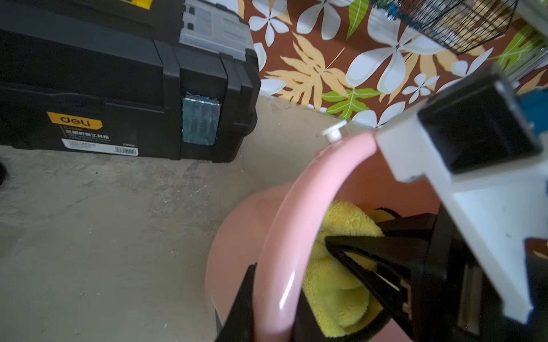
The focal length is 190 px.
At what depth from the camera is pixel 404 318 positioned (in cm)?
12.2

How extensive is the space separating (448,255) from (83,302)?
33.0 centimetres

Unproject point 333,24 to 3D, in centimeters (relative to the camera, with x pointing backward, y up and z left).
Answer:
(-46.1, 32.4, -14.7)

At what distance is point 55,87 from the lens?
0.201 meters

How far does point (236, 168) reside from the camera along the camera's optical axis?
37.5 cm

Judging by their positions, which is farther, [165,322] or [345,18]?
[345,18]

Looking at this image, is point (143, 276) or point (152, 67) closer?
point (152, 67)

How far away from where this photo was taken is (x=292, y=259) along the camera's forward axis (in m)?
0.057

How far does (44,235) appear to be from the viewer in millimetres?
225

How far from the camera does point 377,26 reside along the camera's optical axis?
0.470 metres

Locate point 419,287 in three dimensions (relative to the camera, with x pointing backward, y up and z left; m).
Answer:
(-0.099, -0.058, -0.076)

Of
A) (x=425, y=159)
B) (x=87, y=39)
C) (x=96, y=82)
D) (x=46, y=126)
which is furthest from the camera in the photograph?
(x=46, y=126)

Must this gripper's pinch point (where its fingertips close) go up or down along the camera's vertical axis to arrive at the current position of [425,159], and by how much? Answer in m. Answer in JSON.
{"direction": "up", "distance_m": 0.054}

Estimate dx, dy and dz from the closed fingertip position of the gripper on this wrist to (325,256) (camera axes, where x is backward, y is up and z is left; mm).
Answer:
(-60, -16, -43)

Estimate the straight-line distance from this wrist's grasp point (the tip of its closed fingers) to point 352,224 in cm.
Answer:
7.6

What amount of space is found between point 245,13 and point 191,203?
40.9cm

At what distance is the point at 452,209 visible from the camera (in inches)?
3.16

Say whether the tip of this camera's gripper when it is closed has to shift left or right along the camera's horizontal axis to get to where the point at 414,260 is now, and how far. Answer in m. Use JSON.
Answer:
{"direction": "right", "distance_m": 0.076}

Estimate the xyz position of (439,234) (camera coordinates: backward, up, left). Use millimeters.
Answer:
(-111, -36, -97)

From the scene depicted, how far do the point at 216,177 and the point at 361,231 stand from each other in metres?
0.269

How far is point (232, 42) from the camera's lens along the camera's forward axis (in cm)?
25.8

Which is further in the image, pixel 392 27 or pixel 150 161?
pixel 392 27

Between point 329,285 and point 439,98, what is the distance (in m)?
0.141

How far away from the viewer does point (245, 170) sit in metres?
0.381

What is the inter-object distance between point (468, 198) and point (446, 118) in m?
0.031

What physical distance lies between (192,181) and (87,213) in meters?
0.135

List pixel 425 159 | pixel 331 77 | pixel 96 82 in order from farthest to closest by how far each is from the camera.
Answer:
1. pixel 331 77
2. pixel 96 82
3. pixel 425 159
